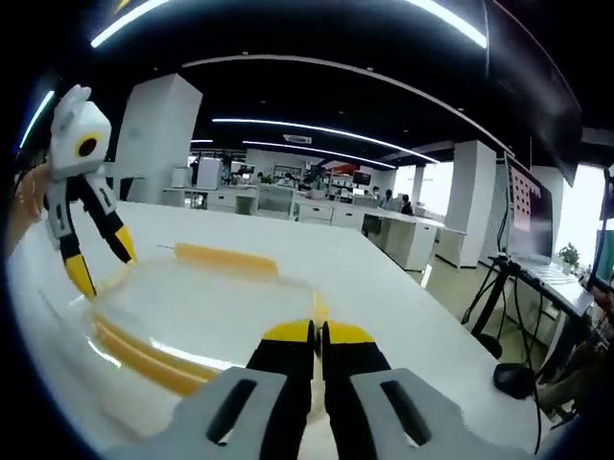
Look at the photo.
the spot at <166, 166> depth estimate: 233.5 cm
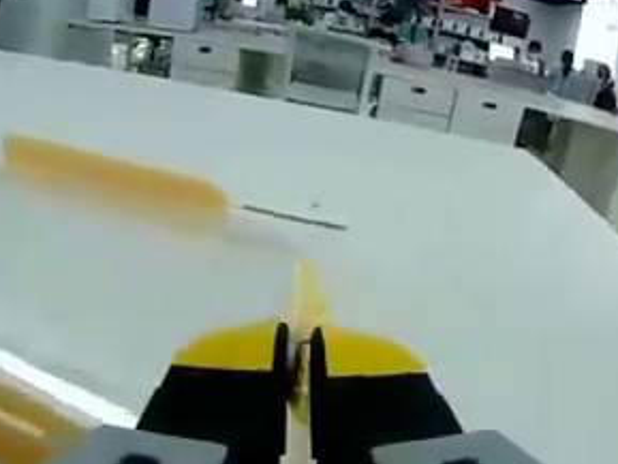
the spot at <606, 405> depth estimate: 27.9 cm
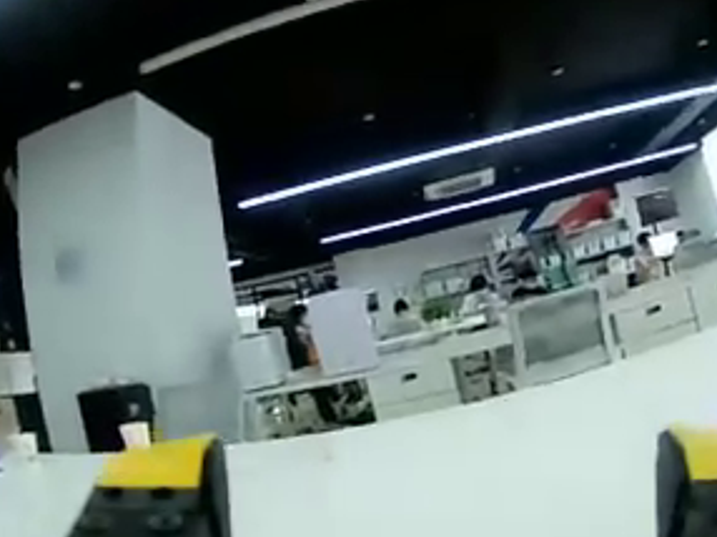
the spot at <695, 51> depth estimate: 375.9 cm
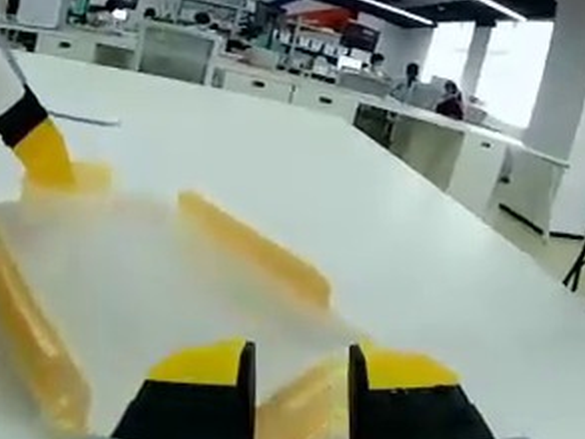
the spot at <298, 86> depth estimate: 234.2 cm
